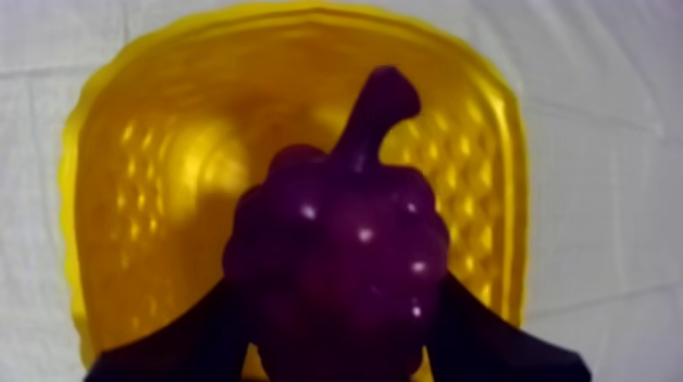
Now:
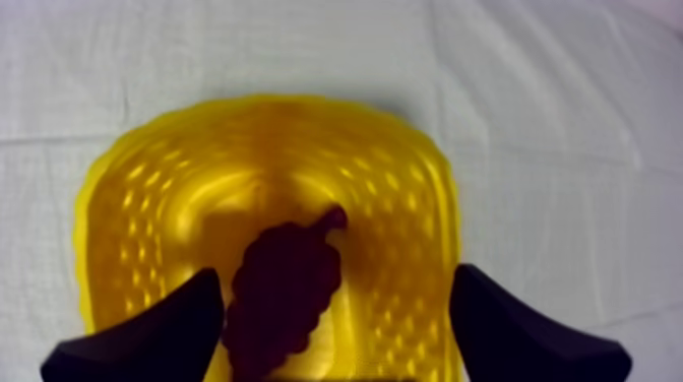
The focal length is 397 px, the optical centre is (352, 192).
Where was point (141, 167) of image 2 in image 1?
[146, 88]
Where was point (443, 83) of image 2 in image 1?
[480, 27]
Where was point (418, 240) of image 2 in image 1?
[469, 189]
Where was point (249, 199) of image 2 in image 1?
[267, 140]
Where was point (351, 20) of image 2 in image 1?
out of view
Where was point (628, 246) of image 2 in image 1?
[647, 215]
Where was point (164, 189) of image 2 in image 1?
[170, 122]
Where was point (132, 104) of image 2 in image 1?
[133, 29]
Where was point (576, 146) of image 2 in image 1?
[605, 107]
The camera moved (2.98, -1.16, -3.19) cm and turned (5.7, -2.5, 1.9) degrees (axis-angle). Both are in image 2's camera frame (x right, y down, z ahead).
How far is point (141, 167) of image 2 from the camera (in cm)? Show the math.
Match in image 1: (146, 88)
Lens distortion: too large to triangulate
Depth by eye ≈ 16.9 cm
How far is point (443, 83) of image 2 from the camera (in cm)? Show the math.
Match in image 1: (480, 27)
Lens distortion: too large to triangulate
Depth by eye ≈ 29.9 cm
